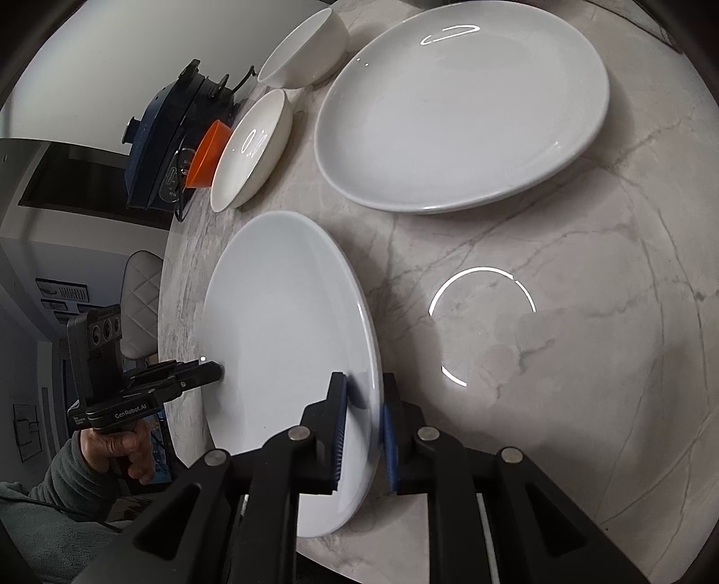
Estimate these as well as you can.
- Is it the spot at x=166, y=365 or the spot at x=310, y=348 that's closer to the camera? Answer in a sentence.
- Of the spot at x=166, y=365 and the spot at x=310, y=348, the shallower in depth is the spot at x=310, y=348.
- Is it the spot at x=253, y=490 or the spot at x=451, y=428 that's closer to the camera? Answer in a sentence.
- Of the spot at x=253, y=490 and the spot at x=451, y=428, the shallower in depth is the spot at x=253, y=490.
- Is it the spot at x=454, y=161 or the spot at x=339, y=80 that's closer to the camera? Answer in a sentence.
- Of the spot at x=454, y=161 and the spot at x=339, y=80, the shallower in depth is the spot at x=454, y=161.
